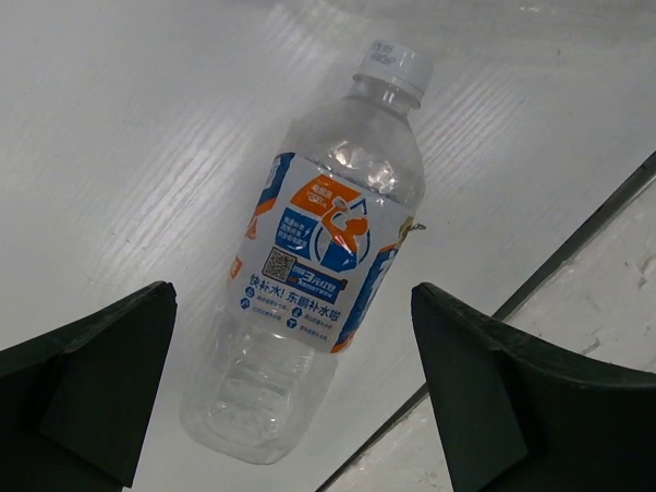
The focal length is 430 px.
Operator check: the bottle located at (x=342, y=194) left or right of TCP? right
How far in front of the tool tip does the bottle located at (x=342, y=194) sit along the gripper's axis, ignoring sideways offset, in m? 0.035
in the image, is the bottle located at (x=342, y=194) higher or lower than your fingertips higher
